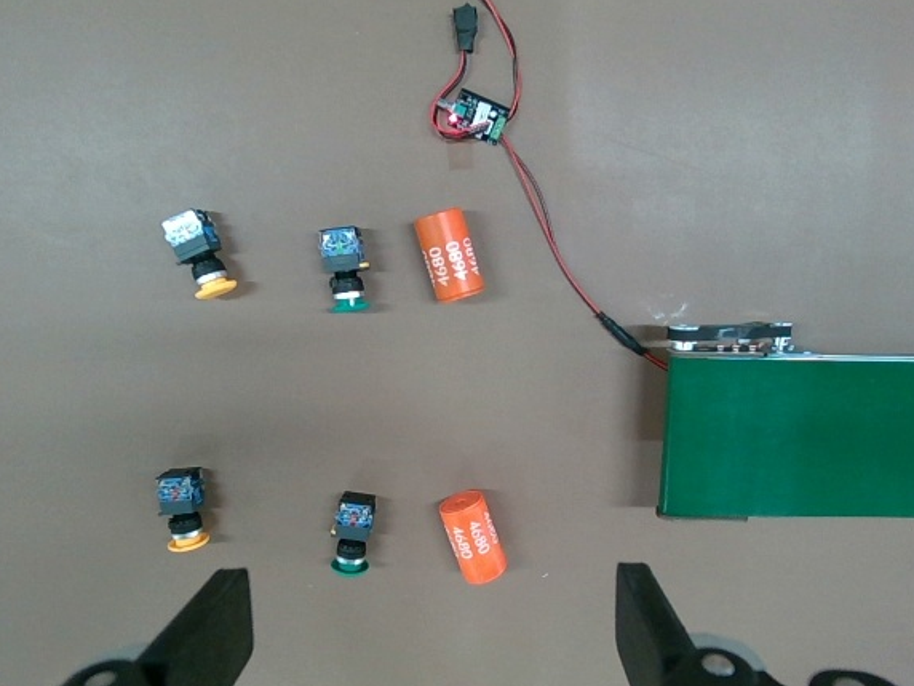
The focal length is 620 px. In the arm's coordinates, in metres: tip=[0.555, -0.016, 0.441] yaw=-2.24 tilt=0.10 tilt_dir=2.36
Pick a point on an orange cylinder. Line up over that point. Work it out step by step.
Orange cylinder: at (468, 526)
Spot straight below the gripper: (471, 321)
Offset right in the picture ~ -0.005 m
Offset up in the picture ~ -0.194 m
Picture right, in the arm's axes = (cos(yaw), sin(yaw)) = (cos(-2.24), sin(-2.24)) = (-0.620, -0.784)
Picture up, in the arm's axes = (-sin(yaw), cos(yaw)) = (0.784, -0.620)
Move = offset right * picture right + offset up * picture up = -0.005 * (-0.620, -0.784) + (-0.194) * (0.784, -0.620) = (-0.149, 0.124) m
Target = tip + move = (0.555, -0.016) + (-0.149, 0.124) = (0.406, 0.108) m
Distance to move = sqrt((-0.149)**2 + 0.124**2) = 0.194 m
Lined up to begin with (within 0.02 m)? 0.194 >= 0.02, so no
